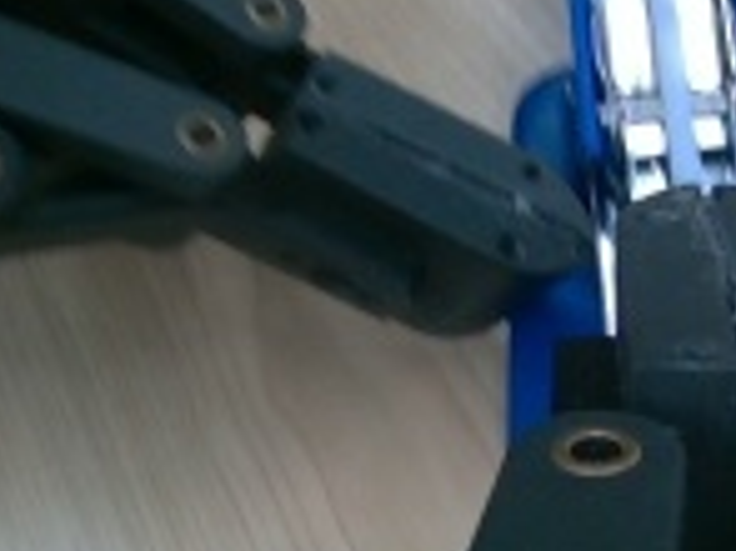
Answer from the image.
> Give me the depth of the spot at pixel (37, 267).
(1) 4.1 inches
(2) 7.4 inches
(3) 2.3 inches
2
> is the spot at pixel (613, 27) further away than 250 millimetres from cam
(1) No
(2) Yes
1
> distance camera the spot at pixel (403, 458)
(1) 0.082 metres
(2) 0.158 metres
2
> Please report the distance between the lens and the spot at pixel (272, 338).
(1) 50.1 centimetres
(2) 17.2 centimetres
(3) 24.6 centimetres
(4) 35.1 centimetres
2
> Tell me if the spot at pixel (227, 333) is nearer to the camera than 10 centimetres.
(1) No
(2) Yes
1
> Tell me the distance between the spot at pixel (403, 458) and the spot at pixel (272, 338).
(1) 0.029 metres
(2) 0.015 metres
1
